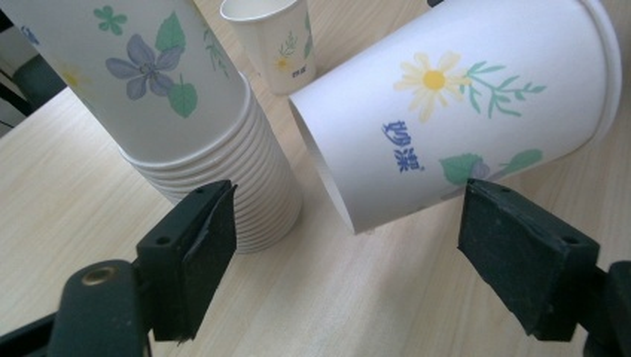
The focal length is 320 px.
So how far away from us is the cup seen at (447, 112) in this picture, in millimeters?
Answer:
Approximately 90 millimeters.
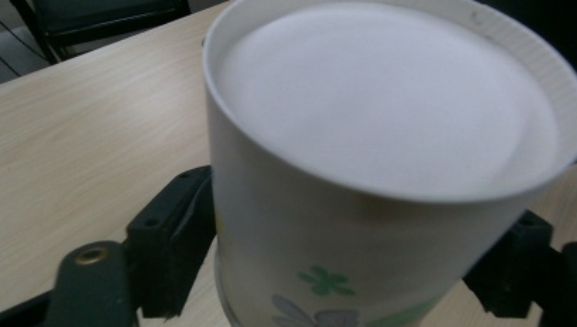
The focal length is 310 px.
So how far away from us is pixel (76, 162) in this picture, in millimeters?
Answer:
Approximately 253 millimeters.
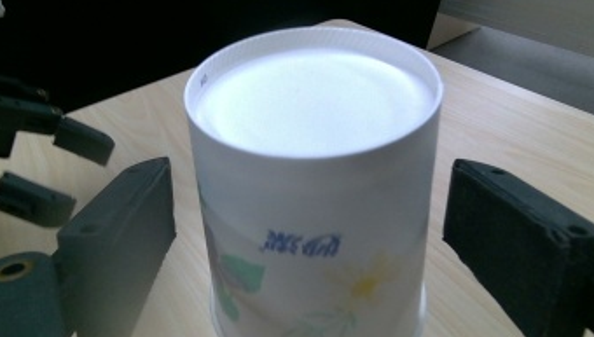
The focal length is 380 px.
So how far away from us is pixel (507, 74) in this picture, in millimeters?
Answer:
Approximately 1675 millimeters.
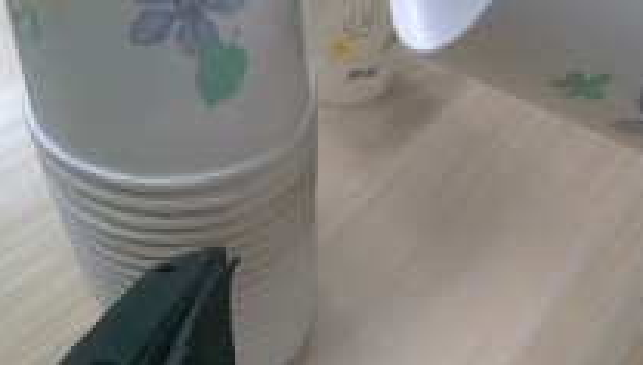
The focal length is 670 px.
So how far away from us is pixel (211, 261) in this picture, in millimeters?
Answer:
Approximately 103 millimeters.
